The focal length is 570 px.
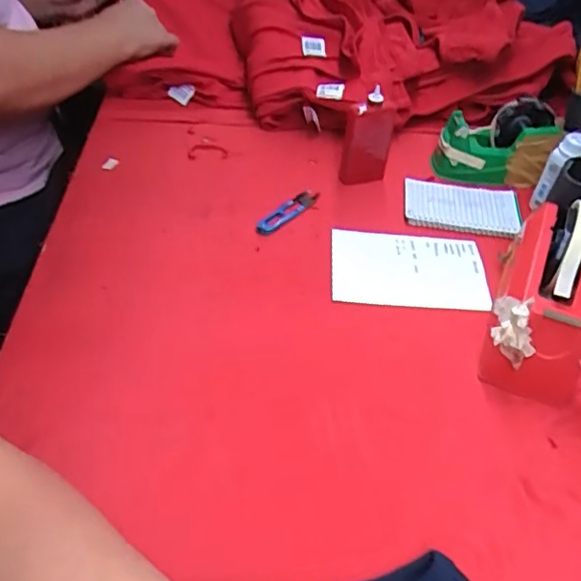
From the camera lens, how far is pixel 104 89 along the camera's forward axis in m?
0.809

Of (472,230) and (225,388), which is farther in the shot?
(472,230)

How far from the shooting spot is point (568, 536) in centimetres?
42.4

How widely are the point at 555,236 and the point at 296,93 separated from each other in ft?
1.197

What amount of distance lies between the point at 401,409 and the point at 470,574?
5.35 inches

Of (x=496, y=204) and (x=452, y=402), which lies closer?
(x=452, y=402)

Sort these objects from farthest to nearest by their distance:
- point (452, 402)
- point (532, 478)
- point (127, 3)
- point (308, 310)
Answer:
point (127, 3) > point (308, 310) > point (452, 402) > point (532, 478)

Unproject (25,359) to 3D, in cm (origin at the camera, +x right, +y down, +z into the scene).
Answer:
(-22.9, 5.9, 49.4)

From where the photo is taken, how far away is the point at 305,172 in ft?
2.368

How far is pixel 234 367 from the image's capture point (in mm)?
501

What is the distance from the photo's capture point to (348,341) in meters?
0.544

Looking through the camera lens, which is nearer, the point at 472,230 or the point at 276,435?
the point at 276,435

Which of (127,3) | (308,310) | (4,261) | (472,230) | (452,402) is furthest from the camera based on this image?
(127,3)

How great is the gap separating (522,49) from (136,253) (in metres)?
0.618

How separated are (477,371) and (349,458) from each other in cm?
15.1

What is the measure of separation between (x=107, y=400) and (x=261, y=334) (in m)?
0.144

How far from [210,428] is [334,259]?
23.8cm

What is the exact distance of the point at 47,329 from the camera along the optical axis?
0.517 meters

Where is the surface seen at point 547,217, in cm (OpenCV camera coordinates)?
(24.9, -7.1, 55.5)

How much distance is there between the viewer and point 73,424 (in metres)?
0.467

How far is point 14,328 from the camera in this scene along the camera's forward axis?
0.516 m

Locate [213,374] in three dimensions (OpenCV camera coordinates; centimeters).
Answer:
(-6.7, 7.3, 49.6)

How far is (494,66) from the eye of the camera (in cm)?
80.9
